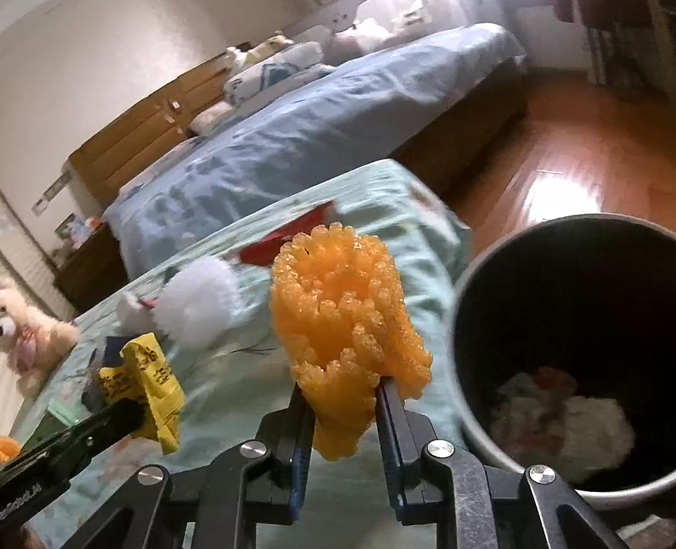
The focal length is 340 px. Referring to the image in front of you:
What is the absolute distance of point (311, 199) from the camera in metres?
0.40

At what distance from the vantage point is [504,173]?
3.725ft

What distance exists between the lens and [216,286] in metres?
0.26

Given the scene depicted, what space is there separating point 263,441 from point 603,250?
263 mm

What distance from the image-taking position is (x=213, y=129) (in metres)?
2.17

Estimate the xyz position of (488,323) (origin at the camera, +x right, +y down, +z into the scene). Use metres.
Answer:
(0.108, 0.034, 0.228)

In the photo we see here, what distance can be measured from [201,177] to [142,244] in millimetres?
180

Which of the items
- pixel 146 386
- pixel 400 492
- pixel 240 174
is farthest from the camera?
pixel 240 174

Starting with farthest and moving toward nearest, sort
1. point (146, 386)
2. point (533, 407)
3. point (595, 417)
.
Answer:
point (533, 407) → point (595, 417) → point (146, 386)

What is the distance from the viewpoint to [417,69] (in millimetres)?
894

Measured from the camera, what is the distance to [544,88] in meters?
1.63

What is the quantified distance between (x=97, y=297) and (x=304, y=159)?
1978mm

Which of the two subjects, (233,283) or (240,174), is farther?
(240,174)

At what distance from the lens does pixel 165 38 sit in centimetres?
200.6

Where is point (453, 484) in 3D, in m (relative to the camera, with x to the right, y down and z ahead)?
(0.026, 0.047, 0.063)

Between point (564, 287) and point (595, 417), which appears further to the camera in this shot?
point (564, 287)

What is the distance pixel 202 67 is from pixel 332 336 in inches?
115.86

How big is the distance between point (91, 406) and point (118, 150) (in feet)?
7.88

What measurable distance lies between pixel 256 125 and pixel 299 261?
2.373ft

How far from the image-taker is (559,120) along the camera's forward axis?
128.0 centimetres

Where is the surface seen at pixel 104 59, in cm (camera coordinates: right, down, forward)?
(-176.8, -168.2, 175.4)

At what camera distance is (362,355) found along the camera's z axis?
3.79 inches

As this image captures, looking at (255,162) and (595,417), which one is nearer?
(595,417)
